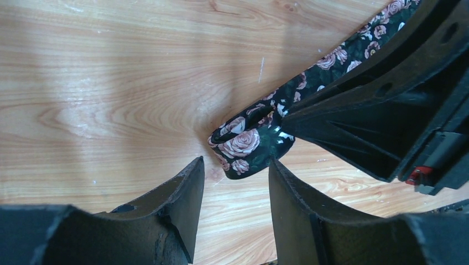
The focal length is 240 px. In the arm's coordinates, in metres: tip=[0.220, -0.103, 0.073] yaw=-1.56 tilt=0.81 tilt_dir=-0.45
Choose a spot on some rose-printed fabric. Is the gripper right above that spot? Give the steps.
Rose-printed fabric: at (249, 141)
Going straight down, the gripper lands at: (212, 147)
Gap right in the image: about 0.021 m
Gap up in the image: about 0.008 m
Image right, in the arm's axes = (cos(yaw), sin(yaw)) = (cos(-1.56), sin(-1.56)) = (0.011, -1.000)
Image up, in the arm's axes = (-sin(yaw), cos(yaw)) = (1.000, 0.011)
Move = gap right * image right + gap up * image up = 0.021 * (0.011, -1.000) + 0.008 * (1.000, 0.011) = (0.008, -0.021) m
New position = tip + move = (0.220, -0.103) + (0.008, -0.021) = (0.228, -0.124) m
Length of the move = sqrt(0.008^2 + (-0.021)^2) = 0.022 m
Lined up (within 0.02 m)? 0.022 >= 0.02, so no
